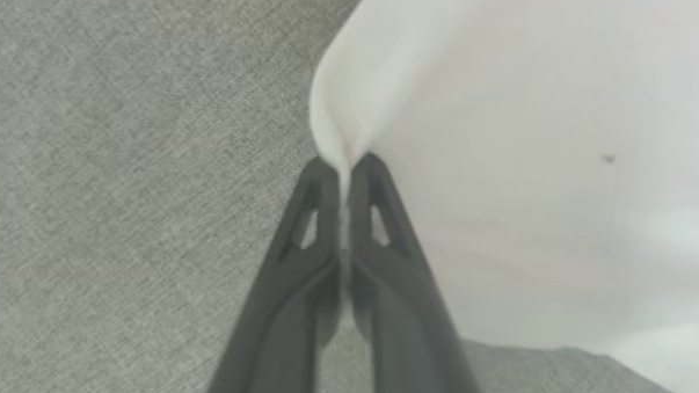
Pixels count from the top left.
Input: How far off is the point at 655,328 from whoever took this picture (inches)?
Output: 6.1
Input: The point at 454,119 — depth (inches)?
Output: 5.8
Input: Can you tell if the point at 627,117 is closer to the camera than the point at 37,124? Answer yes or no.
Output: Yes
Input: How far does the camera sit from the point at 544,154 (inches)?
Output: 5.8
Input: i need the depth for the point at 471,235
(in inches)
Output: 6.1
